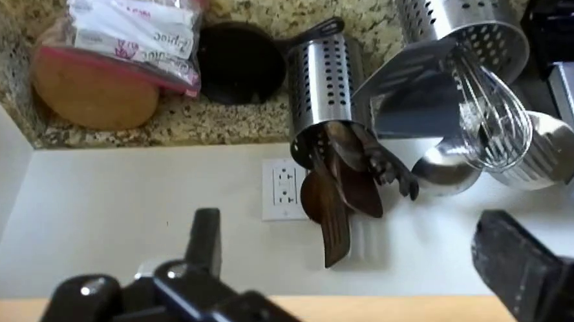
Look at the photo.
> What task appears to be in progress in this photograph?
No clear task is evident
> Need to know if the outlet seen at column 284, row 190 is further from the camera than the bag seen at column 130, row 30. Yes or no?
yes
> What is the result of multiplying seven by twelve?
84
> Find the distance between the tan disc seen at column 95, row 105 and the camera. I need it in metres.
0.71 m
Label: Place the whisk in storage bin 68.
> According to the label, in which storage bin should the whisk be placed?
Bin 68
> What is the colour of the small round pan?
Black
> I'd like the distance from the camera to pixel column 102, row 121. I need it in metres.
0.74 m
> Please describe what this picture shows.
An upside-down view of a kitchen counter shows metal holders of cooking utensils, a small black pan, a plastic bag and a round tan object near a wall outlet, with dark gripper parts at the edge.
